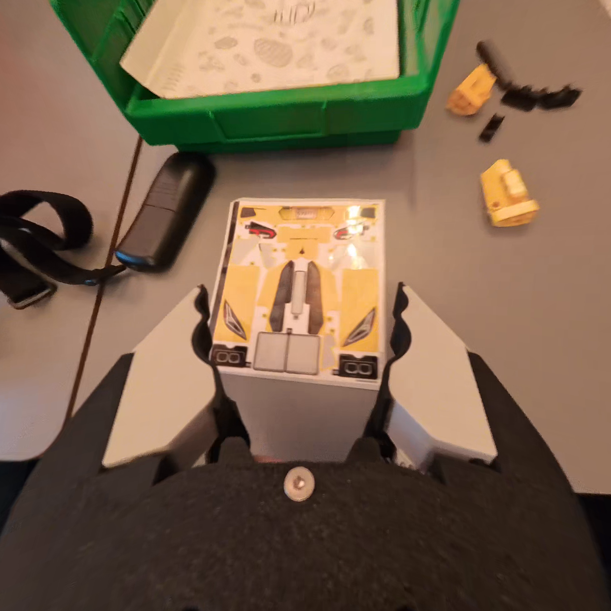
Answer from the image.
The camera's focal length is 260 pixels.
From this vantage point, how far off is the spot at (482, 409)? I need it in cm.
I'd say 6.8 cm.
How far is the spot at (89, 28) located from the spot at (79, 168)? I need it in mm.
Just about 125 mm.
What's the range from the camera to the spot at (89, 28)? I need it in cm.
Approximately 15.2 cm.
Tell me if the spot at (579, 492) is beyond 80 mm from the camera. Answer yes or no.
yes
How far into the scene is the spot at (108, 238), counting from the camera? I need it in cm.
I'd say 20.9 cm.
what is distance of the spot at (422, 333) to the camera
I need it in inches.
Roughly 3.7 in.
